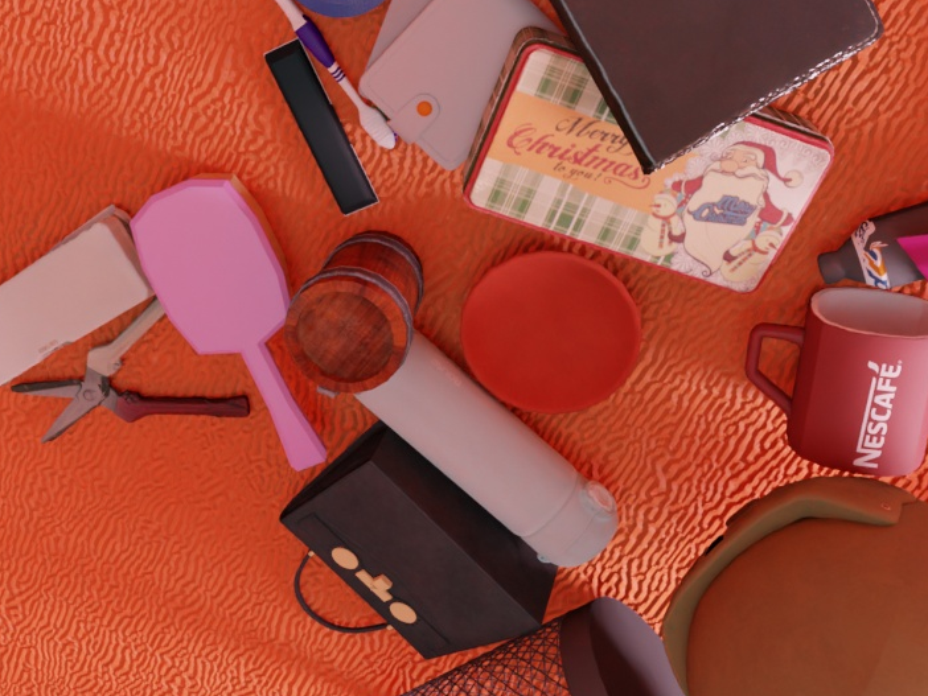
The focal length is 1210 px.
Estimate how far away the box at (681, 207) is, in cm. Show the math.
Edge pixels: (486, 111), (800, 219)
Actual size across the view: about 20.6 cm
Apparent size = sqrt((800 - 486)^2 + (219 - 111)^2) = 332 px
Distance = focal length * actual size / apparent size = 1210 * 20.6 / 332 = 75.1 cm
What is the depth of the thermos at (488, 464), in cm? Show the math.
Edge pixels: (396, 372), (603, 550)
Actual size across the view: about 19.6 cm
Apparent size = sqrt((603 - 396)^2 + (550 - 372)^2) = 273 px
Distance = focal length * actual size / apparent size = 1210 * 19.6 / 273 = 86.9 cm
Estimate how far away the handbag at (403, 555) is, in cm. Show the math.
Edge pixels: (327, 465), (518, 637)
Actual size across the view: about 20.0 cm
Apparent size = sqrt((518 - 327)^2 + (637 - 465)^2) = 257 px
Distance = focal length * actual size / apparent size = 1210 * 20.0 / 257 = 94.2 cm
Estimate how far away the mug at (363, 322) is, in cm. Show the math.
Edge pixels: (361, 232), (360, 393)
Actual size across the view: about 10.9 cm
Apparent size = sqrt((361 - 360)^2 + (393 - 232)^2) = 161 px
Distance = focal length * actual size / apparent size = 1210 * 10.9 / 161 = 81.9 cm
